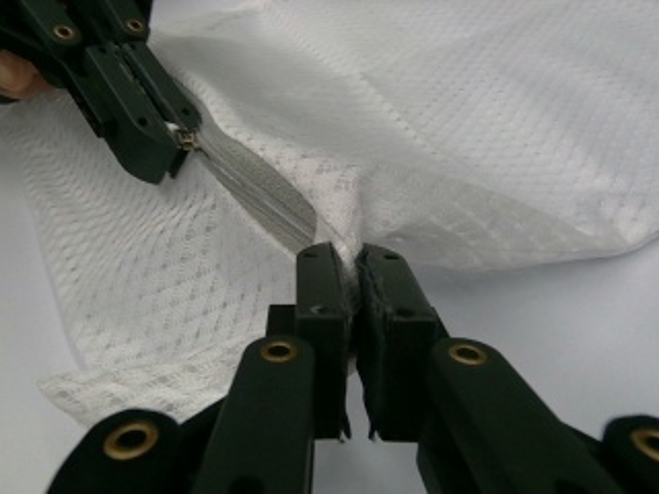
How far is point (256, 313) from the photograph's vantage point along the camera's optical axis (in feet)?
0.43

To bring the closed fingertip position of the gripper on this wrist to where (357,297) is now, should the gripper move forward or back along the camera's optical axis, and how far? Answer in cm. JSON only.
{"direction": "back", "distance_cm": 2.1}

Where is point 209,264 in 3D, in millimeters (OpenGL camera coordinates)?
(-39, -6, -144)

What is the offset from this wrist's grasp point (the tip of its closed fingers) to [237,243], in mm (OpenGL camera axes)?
(-31, 7, -30)

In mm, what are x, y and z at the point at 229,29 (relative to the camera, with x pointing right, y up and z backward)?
(-66, 143, -290)

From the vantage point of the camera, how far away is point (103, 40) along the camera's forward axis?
14.7 cm

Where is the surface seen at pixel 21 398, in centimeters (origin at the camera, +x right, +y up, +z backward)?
(-10.4, -5.1, -14.4)

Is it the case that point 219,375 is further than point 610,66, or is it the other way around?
point 610,66

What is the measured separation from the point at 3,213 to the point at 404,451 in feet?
0.68

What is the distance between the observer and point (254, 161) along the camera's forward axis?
13.7cm

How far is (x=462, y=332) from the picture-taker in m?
0.14

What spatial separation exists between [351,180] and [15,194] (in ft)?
0.60

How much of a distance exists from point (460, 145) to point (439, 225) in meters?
0.08

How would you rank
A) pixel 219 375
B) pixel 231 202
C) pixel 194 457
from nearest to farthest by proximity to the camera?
pixel 194 457 → pixel 219 375 → pixel 231 202

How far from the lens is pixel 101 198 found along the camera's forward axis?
0.648ft

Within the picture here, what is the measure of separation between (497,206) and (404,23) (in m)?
0.18

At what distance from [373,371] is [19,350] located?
144mm

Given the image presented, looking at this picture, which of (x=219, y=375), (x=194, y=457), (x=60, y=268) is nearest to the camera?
(x=194, y=457)

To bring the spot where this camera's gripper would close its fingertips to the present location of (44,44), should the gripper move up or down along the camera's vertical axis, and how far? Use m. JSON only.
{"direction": "up", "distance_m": 0.069}

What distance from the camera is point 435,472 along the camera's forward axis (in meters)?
0.07

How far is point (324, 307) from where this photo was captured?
76 mm

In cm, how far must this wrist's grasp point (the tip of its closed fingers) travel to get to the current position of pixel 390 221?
3.1

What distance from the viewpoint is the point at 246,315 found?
0.13 metres

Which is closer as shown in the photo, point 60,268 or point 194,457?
point 194,457

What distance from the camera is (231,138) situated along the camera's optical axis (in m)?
0.14

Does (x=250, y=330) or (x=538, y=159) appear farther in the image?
(x=538, y=159)

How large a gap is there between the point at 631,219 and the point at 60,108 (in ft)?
0.89
